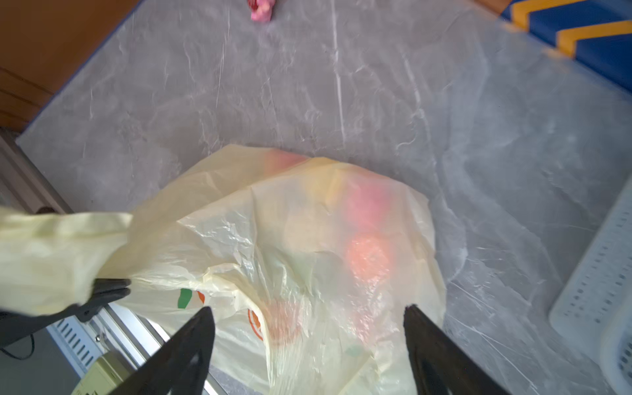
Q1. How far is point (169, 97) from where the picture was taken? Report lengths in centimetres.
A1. about 40.9 cm

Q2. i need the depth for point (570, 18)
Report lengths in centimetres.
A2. about 34.5 cm

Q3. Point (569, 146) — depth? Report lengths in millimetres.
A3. about 335 mm

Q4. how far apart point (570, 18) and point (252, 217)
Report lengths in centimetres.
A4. about 55.3 cm

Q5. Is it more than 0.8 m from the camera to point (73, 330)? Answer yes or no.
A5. no

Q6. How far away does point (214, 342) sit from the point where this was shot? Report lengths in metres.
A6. about 0.198 m

